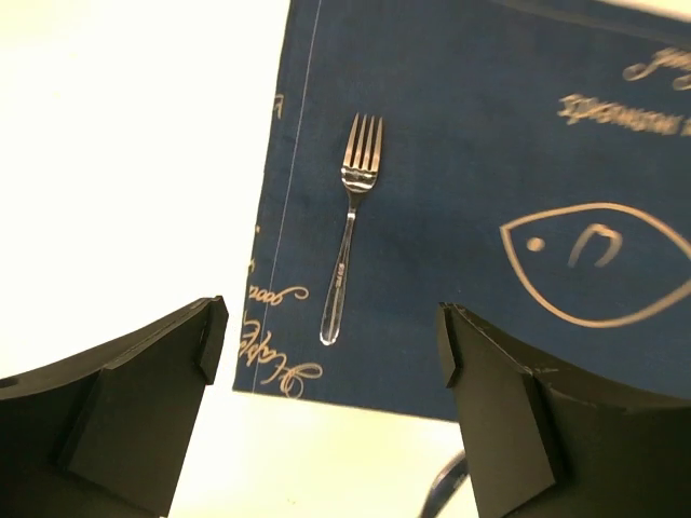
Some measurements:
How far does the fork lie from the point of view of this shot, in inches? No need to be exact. ~14 inches.
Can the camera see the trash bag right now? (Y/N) N.
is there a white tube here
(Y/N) N.
